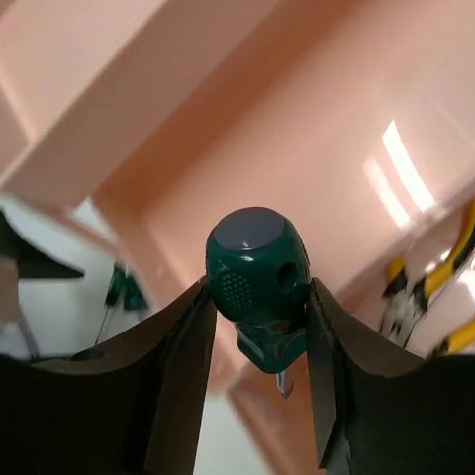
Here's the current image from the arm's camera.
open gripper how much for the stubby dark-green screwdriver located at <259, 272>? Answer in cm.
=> 3.3 cm
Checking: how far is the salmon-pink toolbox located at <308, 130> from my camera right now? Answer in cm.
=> 23.3 cm
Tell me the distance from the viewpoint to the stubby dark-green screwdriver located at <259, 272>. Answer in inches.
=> 4.6 in
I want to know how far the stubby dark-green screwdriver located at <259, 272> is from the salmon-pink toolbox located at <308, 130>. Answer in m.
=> 0.142 m
